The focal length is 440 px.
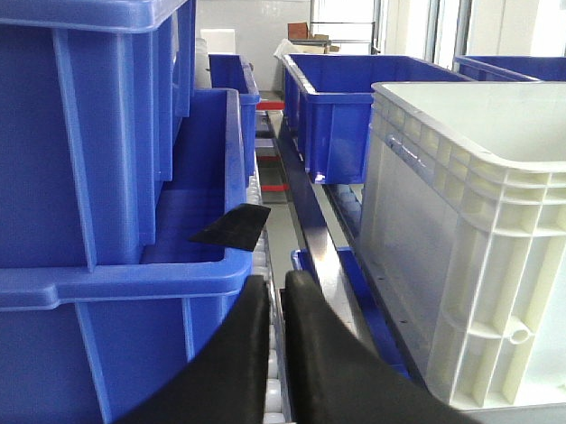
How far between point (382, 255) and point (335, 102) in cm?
29.3

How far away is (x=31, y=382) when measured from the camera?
30.3 centimetres

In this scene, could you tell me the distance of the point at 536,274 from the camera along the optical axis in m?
0.330

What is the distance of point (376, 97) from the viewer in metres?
0.523

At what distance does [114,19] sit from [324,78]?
95.2cm

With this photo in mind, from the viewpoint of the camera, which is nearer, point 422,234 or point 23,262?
point 23,262

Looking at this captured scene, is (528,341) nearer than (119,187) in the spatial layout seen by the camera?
No

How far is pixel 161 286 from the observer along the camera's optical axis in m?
0.263

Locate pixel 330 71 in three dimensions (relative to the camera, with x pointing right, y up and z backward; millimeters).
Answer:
(119, 349, -1104)

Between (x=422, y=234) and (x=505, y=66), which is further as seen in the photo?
(x=505, y=66)

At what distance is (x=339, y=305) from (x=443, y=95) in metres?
0.260

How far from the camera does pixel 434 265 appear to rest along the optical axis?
1.305 feet

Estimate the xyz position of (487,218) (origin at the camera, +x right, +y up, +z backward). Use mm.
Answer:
(140, -4, -313)

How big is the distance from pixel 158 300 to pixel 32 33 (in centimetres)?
16.2

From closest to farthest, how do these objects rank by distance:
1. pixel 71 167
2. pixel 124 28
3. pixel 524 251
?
pixel 124 28 < pixel 71 167 < pixel 524 251

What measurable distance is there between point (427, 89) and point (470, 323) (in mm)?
270

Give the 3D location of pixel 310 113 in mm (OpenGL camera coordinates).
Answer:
(46, 170, -762)

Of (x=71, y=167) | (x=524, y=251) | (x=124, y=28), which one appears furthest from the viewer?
(x=524, y=251)

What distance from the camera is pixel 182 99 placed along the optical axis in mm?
559

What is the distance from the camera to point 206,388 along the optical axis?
0.228ft

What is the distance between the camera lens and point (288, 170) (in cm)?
84.2

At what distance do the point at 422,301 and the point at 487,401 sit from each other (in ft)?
0.315

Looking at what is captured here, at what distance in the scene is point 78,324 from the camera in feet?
0.917
